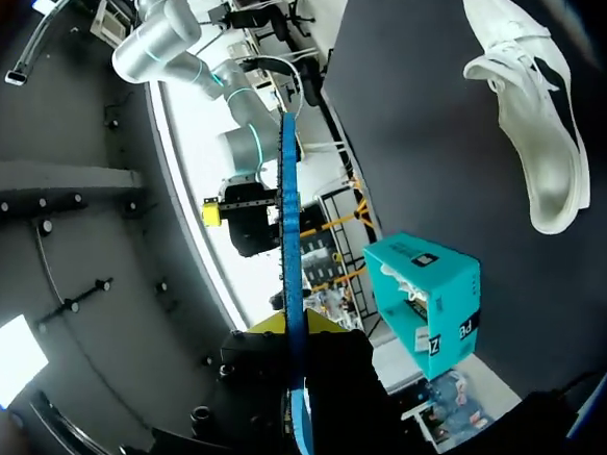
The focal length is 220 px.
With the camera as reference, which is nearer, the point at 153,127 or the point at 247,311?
the point at 153,127

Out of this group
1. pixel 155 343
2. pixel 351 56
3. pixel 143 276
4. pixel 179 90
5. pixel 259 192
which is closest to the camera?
pixel 259 192

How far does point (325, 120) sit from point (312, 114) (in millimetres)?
205

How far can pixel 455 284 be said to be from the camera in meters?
0.353

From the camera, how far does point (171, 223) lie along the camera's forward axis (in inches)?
110.99

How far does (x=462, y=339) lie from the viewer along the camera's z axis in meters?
0.376

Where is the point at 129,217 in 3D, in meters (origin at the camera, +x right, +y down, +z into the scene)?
(-2.485, -0.146, 2.428)

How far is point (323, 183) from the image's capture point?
3.136m

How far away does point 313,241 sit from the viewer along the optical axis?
9.479ft

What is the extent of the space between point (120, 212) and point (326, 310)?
353.0 cm

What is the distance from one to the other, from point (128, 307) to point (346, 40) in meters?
3.012

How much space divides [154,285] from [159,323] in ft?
1.800

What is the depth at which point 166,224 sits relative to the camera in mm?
2798

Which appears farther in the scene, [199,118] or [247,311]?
[247,311]

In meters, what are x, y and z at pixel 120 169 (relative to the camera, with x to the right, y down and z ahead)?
(-2.785, -0.889, 2.399)

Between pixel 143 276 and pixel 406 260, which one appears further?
pixel 143 276

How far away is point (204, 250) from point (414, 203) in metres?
2.979

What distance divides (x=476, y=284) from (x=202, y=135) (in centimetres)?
358.8

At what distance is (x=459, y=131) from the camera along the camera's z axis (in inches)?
11.69

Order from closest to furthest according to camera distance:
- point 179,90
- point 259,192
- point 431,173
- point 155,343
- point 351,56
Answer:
point 259,192 → point 431,173 → point 351,56 → point 155,343 → point 179,90

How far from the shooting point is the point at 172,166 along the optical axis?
2736 millimetres

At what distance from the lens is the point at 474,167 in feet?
0.980

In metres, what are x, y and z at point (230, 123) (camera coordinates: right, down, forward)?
(-1.101, -1.586, 2.951)
